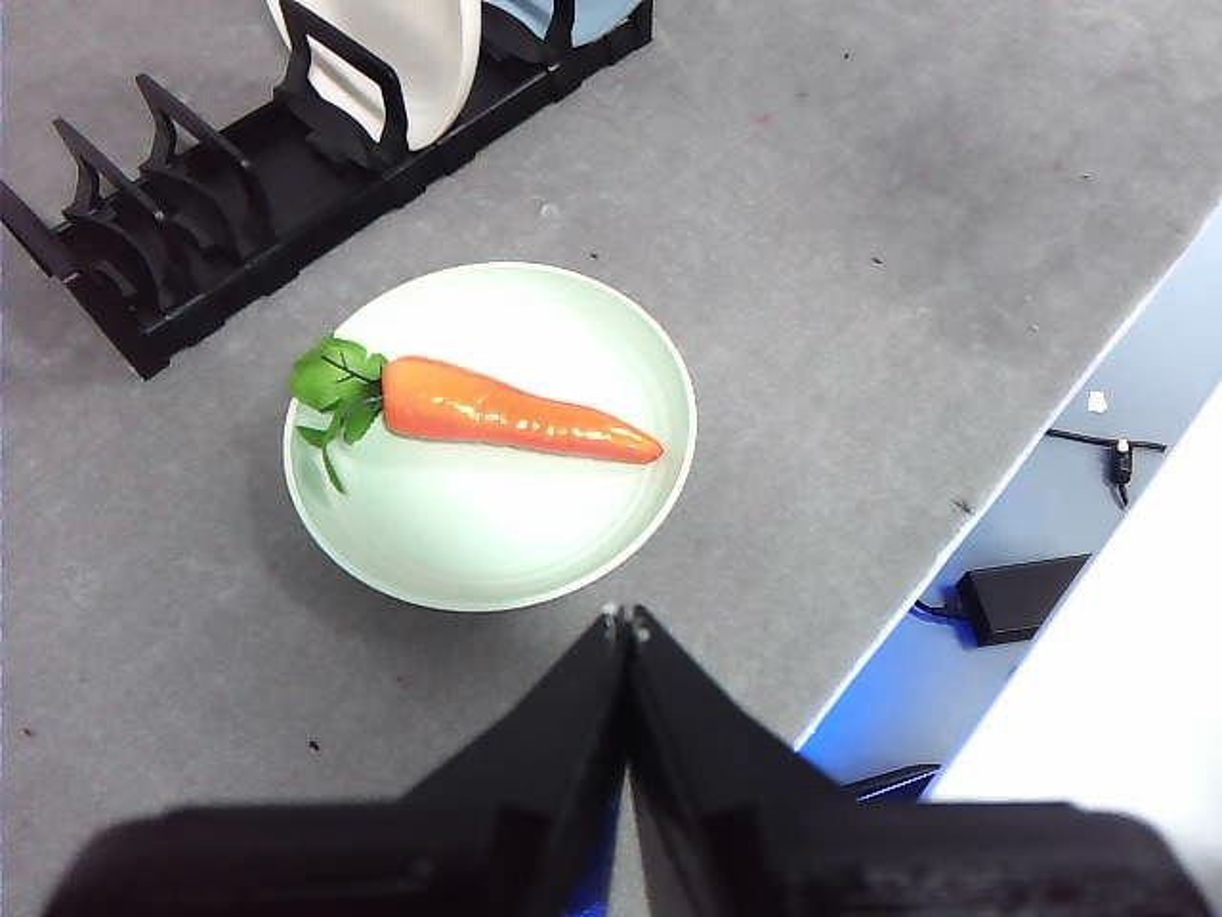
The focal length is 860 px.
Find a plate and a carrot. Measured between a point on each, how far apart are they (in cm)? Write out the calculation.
Plate: pixel (455, 526), depth ~ 42.4 cm
Carrot: pixel (434, 400), depth ~ 42.9 cm
Gap in the image plane ~ 6.3 cm
Depth gap = 42.9 - 42.4 = 0.5 cm
Distance = sqrt(gap in the image plane**2 + depth gap**2) = sqrt(6.3**2 + 0.5**2) = 6.3 cm
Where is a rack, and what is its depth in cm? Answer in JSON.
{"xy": [167, 253], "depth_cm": 45.5}
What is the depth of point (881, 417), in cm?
45.8
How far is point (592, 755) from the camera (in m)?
0.094
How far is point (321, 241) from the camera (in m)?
0.509
